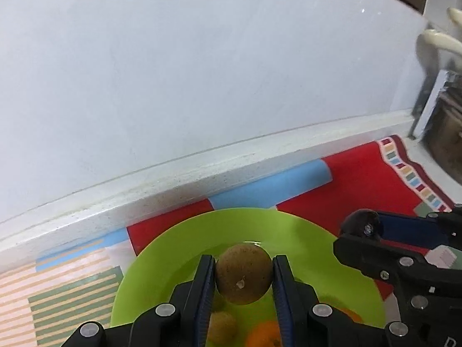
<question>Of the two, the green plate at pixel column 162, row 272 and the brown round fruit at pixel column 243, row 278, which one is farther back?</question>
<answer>green plate</answer>
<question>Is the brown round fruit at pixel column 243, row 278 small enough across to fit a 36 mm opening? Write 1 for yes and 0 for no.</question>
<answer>1</answer>
